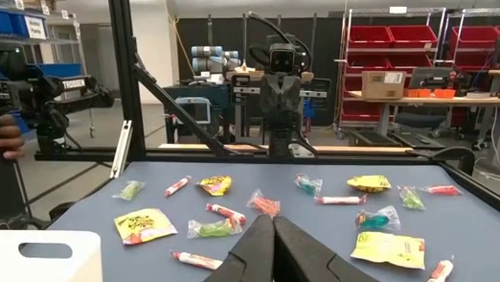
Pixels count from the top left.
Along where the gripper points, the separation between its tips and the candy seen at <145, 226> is 31 centimeters.
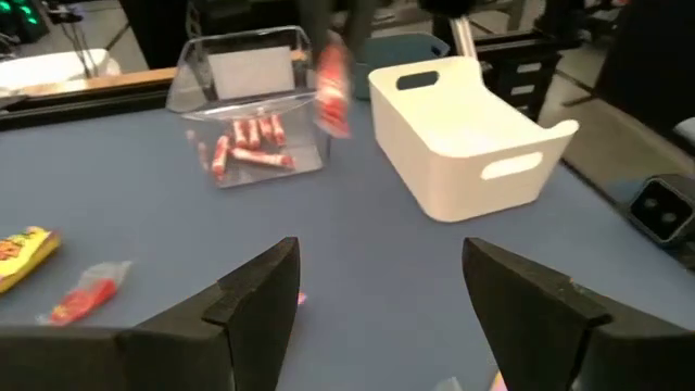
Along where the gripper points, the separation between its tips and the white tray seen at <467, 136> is 33 centimeters.
